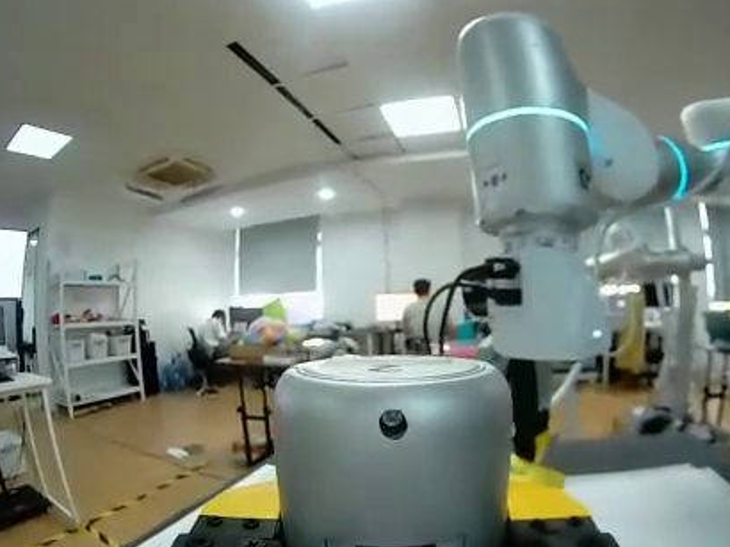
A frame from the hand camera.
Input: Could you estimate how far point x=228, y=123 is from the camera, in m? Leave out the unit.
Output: 2.98
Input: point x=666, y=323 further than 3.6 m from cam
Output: No.
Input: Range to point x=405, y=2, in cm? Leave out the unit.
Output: 172
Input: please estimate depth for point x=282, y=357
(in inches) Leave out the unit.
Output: 76
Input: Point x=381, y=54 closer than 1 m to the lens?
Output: No.
